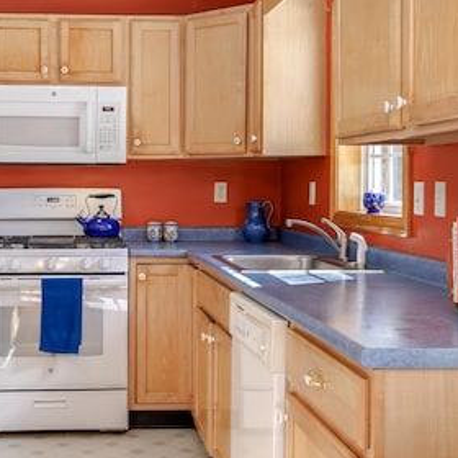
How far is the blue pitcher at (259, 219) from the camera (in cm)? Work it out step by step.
Edge pixels: (257, 200), (257, 243)
Real size: about 23.3 cm
Size in pixels = 243 - 200 = 43 px
Focal length: about 720 px
Distance = focal length * real size / size in pixels = 720 * 23.3 / 43 = 390.1 cm
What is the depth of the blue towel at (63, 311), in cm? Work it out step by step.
Edge pixels: (62, 277), (60, 354)
Real size: about 36.1 cm
Size in pixels = sqrt((62 - 60)^2 + (354 - 277)^2) = 77 px
Distance = focal length * real size / size in pixels = 720 * 36.1 / 77 = 337.6 cm
